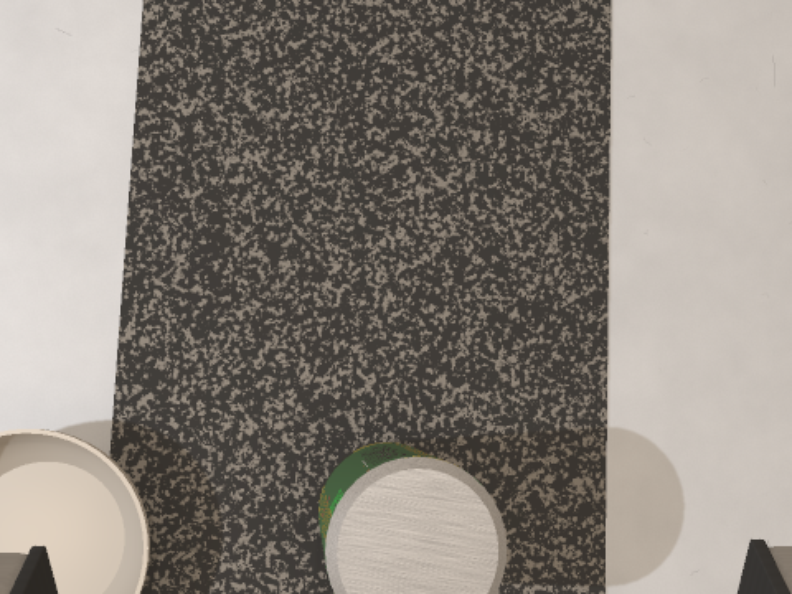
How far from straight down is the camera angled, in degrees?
9
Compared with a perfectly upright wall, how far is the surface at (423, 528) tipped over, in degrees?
90
